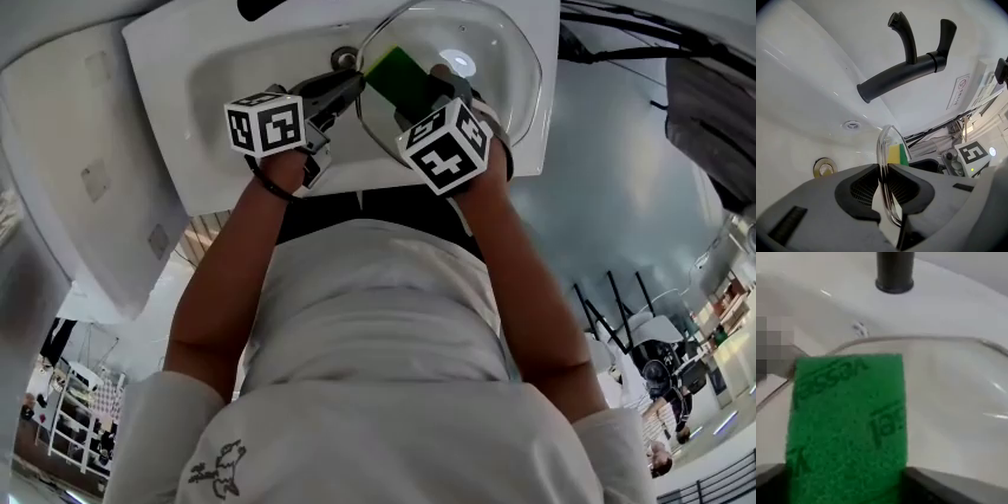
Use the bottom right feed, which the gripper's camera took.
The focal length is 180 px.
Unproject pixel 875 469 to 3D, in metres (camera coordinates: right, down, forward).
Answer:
(-0.002, 0.047, 0.087)

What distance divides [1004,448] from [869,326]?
222 mm

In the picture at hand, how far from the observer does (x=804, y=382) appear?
0.10 metres

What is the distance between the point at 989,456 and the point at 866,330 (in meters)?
0.22

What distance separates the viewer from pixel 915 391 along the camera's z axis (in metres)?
0.21

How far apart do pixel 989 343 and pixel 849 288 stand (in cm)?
16.6

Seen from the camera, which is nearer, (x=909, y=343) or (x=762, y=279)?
(x=909, y=343)

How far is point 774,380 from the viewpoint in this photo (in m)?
0.26

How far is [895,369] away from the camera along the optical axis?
10.5 centimetres

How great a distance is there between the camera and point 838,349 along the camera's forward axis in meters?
0.26

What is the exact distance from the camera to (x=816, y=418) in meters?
0.09

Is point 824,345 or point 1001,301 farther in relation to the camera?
point 824,345

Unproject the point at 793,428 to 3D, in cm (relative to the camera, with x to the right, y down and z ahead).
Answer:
(-4.8, 2.8, 8.8)

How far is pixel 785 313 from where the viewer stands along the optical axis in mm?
281

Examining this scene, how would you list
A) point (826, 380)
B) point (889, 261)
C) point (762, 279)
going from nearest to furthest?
point (826, 380) < point (889, 261) < point (762, 279)

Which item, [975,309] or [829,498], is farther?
[975,309]

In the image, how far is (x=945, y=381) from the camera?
0.586 ft

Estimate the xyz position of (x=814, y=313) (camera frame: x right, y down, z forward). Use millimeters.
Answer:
(-96, -96, 241)

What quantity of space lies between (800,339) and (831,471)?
10.16 inches

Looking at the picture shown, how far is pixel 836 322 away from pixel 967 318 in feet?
0.52

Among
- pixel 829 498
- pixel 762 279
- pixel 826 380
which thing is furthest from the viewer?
pixel 762 279

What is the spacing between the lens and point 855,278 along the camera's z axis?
21.1 centimetres

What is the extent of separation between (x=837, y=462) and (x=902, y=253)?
18.6cm
